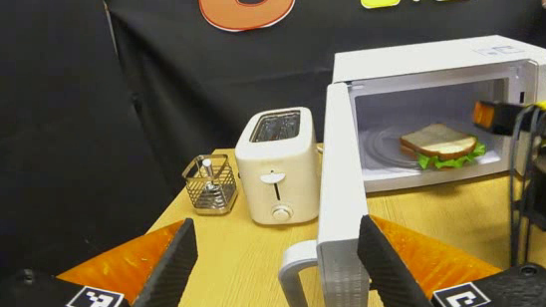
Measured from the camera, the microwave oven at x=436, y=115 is 61.7cm away.
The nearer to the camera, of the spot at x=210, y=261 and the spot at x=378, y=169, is the spot at x=210, y=261.
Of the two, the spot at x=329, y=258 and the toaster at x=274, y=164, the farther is the toaster at x=274, y=164.
